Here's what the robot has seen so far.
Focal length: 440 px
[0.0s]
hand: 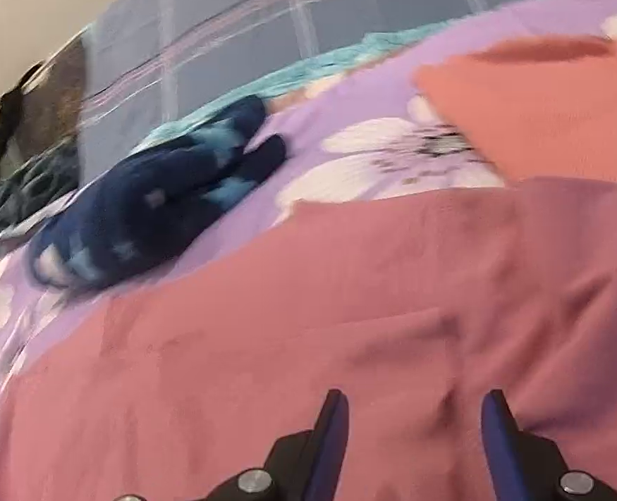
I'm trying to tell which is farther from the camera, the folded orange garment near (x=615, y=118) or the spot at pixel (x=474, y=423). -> The folded orange garment near (x=615, y=118)
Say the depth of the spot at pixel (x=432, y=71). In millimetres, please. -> ~345 mm
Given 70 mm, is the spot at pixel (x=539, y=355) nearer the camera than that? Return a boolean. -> False
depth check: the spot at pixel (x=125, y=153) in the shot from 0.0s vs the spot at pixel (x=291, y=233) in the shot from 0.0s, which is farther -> The spot at pixel (x=125, y=153) in the shot from 0.0s
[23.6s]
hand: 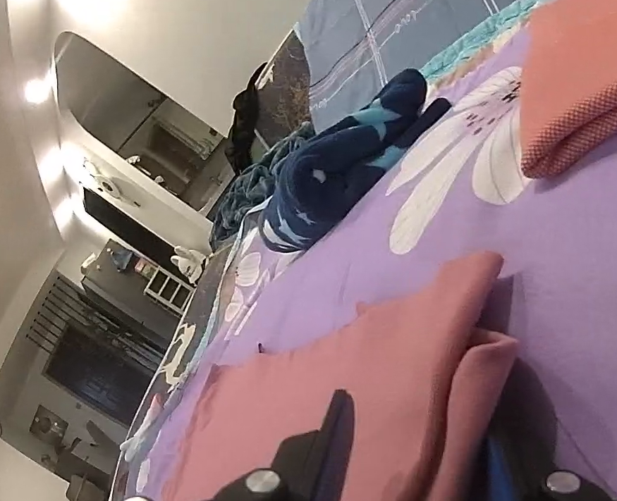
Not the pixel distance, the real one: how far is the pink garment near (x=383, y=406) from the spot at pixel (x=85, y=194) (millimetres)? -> ~4427 mm
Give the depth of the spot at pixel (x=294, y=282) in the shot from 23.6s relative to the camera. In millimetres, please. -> ~423 mm
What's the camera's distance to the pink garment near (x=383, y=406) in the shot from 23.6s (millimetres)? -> ~139 mm
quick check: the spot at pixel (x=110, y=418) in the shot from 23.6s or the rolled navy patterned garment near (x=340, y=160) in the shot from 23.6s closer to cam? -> The rolled navy patterned garment near (x=340, y=160) in the shot from 23.6s
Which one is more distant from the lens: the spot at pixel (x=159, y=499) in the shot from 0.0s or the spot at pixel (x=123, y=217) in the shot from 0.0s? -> The spot at pixel (x=123, y=217) in the shot from 0.0s
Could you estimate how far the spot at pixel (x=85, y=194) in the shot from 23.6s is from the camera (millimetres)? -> ~3889 mm
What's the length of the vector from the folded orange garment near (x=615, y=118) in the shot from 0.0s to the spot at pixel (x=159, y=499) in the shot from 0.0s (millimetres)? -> ~311 mm
